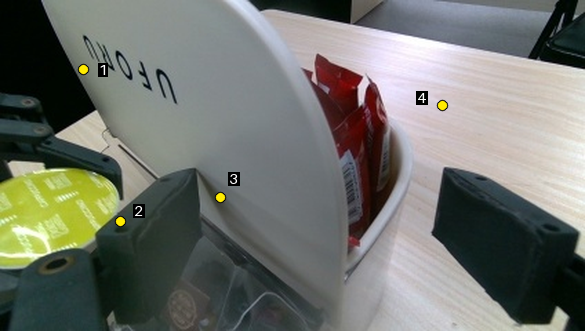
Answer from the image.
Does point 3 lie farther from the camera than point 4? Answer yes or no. No
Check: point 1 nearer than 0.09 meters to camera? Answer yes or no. No
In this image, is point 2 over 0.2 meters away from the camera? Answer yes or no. No
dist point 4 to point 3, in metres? 0.305 meters
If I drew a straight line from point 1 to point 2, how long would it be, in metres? 0.114 meters
